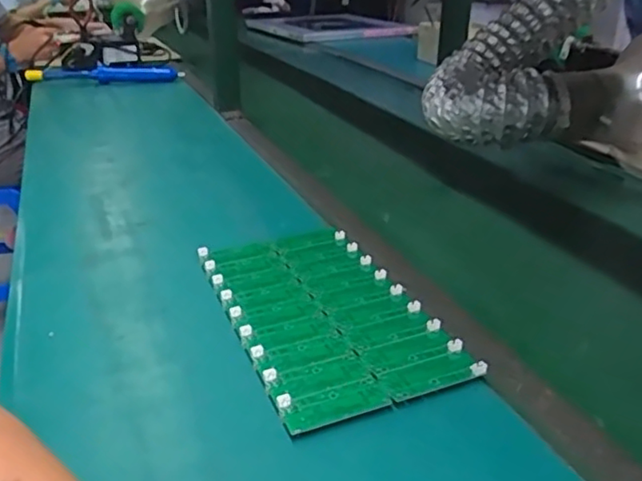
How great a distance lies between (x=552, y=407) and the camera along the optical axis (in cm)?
39.0

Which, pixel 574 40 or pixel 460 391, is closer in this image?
pixel 460 391

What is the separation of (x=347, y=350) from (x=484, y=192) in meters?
0.410

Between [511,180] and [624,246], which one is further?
[511,180]

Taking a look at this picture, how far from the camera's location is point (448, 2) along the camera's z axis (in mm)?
1352

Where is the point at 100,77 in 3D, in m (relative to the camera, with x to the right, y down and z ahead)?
(-0.476, -0.351, 1.334)

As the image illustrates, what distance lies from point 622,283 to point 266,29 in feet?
5.978

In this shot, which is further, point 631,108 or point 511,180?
point 511,180

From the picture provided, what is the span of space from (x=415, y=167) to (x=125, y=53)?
929 mm

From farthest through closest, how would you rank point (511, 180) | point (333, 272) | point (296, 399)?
1. point (511, 180)
2. point (333, 272)
3. point (296, 399)

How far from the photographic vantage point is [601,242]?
2.023 feet

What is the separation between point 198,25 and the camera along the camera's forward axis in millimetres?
1950

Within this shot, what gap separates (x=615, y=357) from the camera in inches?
17.51

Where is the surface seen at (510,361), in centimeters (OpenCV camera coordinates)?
(13.2, 8.5, 43.4)

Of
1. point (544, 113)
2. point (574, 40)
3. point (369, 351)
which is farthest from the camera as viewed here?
point (574, 40)

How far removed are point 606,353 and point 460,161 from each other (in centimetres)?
44.6

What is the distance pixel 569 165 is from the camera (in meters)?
0.812

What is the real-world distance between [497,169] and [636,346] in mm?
402

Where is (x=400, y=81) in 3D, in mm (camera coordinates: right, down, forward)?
(173, -346, 1345)

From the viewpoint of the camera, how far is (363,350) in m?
0.438

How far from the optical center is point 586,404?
0.395 metres

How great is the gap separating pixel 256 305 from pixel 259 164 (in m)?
0.354

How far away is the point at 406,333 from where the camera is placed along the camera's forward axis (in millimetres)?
456
